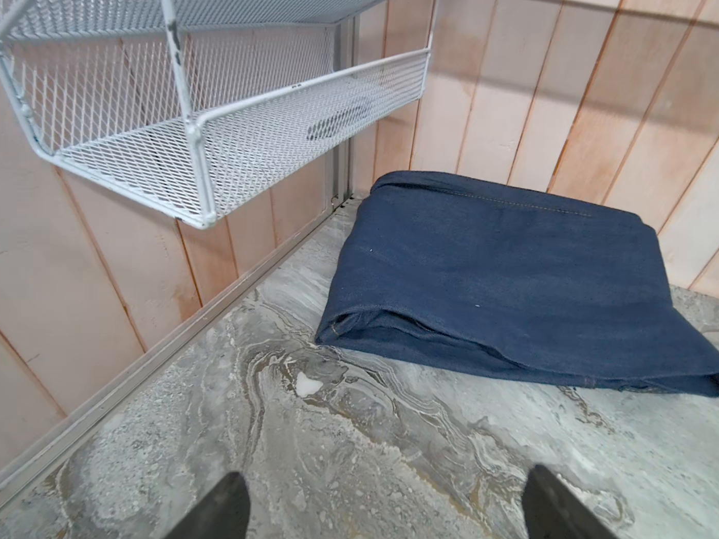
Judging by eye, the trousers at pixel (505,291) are 12.2 inches from the camera.
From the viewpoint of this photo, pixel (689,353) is 9.4 inches away.
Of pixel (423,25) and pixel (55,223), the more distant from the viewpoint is pixel (423,25).
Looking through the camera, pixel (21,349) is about 9.8 inches away.
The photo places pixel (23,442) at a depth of 10.2 inches.
